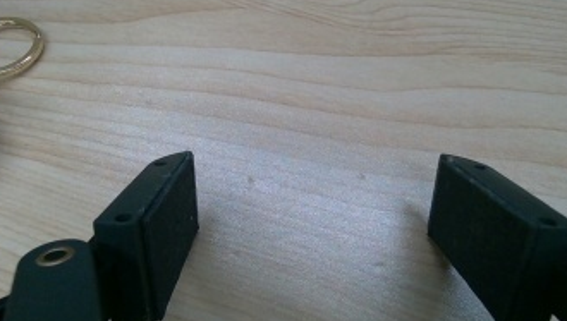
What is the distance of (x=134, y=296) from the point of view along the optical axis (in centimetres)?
6.5

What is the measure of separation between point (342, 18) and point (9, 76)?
0.407 feet

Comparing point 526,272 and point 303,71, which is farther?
point 303,71

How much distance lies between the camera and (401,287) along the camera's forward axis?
9.7cm

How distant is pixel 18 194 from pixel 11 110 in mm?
33

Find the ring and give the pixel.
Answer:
(0,43)

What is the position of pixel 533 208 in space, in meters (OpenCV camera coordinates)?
(0.044, 0.009, 0.066)

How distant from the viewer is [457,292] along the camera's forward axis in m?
0.097

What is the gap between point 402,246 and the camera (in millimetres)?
103

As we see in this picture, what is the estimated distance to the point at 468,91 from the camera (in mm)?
130

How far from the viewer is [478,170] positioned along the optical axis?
0.081 metres

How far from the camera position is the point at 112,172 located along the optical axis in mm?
113

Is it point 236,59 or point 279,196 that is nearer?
point 279,196

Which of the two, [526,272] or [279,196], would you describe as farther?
[279,196]

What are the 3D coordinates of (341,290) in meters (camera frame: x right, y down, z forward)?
(0.015, 0.034, 0.097)

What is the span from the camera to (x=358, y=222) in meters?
0.106

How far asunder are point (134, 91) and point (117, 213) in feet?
0.249

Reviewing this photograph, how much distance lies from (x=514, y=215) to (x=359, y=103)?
2.74 inches
